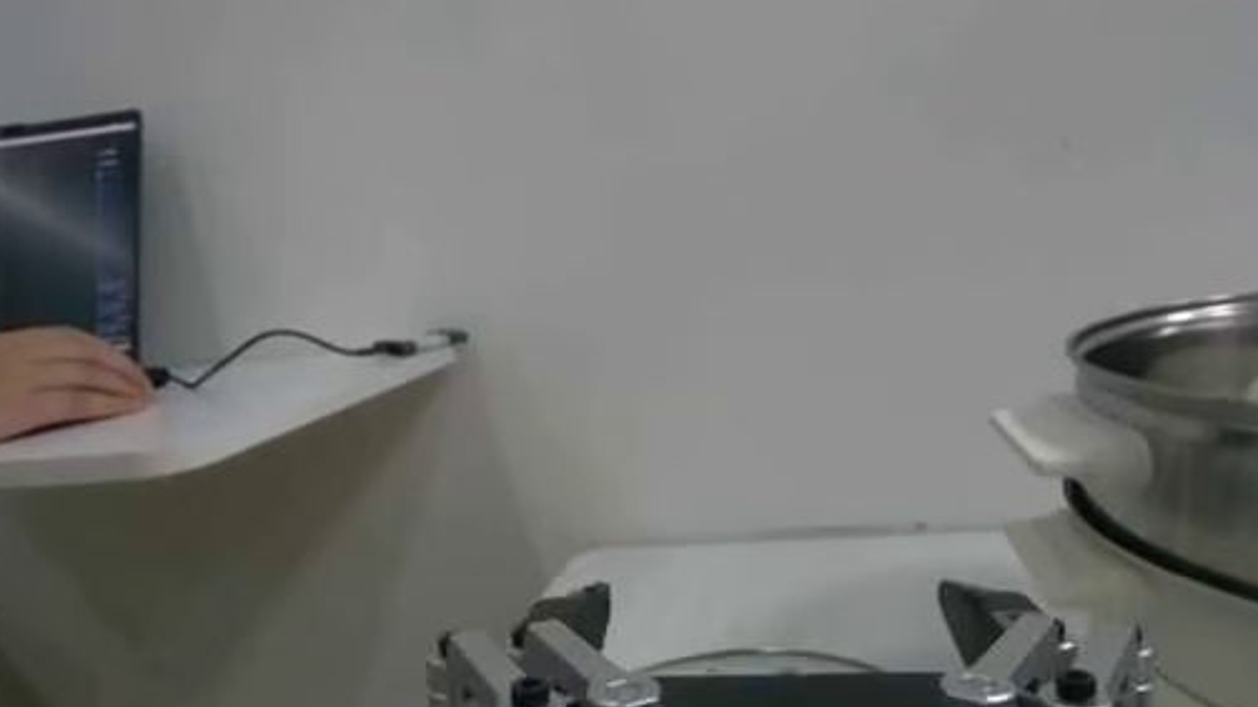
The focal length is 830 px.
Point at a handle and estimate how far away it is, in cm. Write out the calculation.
Location: (1073, 445)
Edges: (994, 425), (1148, 449)
Size in pixels = sqrt((1148 - 994)**2 + (449 - 425)**2) = 156 px
Real size ~ 6.8 cm
Depth = focal length * real size / size in pixels = 830 * 6.8 / 156 = 36.2 cm
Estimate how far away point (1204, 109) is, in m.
0.630
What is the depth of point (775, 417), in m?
0.736
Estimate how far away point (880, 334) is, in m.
0.706
